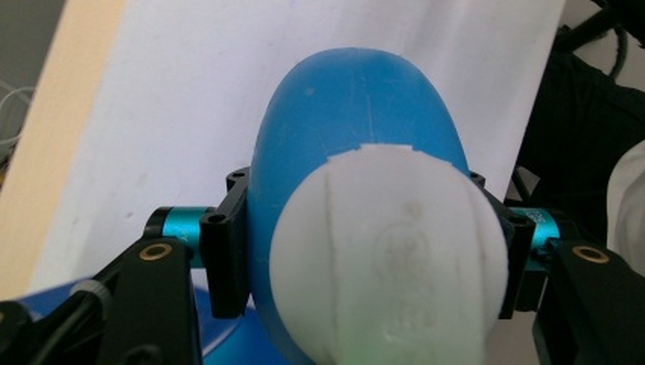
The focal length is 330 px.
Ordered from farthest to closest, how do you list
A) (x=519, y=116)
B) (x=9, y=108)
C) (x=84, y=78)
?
1. (x=9, y=108)
2. (x=84, y=78)
3. (x=519, y=116)

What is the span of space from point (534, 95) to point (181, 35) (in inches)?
16.61

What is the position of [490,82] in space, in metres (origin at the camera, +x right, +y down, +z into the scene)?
(0.193, -0.115, 0.378)

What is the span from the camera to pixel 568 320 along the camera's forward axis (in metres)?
0.06

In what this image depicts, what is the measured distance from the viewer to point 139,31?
1.317 feet

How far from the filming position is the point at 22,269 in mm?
404

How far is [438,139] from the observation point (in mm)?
79

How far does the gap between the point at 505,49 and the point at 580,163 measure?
0.743 feet

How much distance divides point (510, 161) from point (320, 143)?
0.37 meters

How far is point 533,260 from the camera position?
0.08 m

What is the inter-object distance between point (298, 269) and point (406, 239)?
0.02 m

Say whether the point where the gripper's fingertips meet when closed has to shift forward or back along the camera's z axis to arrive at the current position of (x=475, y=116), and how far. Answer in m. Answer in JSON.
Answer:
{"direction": "forward", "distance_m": 0.264}

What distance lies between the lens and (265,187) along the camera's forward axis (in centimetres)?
8.2

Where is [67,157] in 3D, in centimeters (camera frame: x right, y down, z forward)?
(-31.5, -3.1, 40.4)

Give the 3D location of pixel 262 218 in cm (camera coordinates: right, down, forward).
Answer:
(-1.5, 0.9, 8.3)

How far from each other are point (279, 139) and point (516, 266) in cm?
6.7

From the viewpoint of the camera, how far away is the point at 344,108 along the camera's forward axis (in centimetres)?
8.0

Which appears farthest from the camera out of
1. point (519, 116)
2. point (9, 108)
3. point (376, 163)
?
point (9, 108)

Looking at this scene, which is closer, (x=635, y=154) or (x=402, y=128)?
(x=402, y=128)

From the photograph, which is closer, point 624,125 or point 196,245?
point 196,245

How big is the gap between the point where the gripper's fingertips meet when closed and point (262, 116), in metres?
0.30

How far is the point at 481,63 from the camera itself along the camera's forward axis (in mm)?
380

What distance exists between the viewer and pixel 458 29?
1.255 feet

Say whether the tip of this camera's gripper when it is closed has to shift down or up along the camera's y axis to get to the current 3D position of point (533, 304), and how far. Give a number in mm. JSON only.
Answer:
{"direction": "down", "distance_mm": 24}

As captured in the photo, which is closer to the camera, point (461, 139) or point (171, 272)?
point (171, 272)

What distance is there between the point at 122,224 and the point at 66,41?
239mm

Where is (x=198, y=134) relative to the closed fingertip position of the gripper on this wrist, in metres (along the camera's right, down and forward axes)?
(-0.157, -0.065, 0.278)
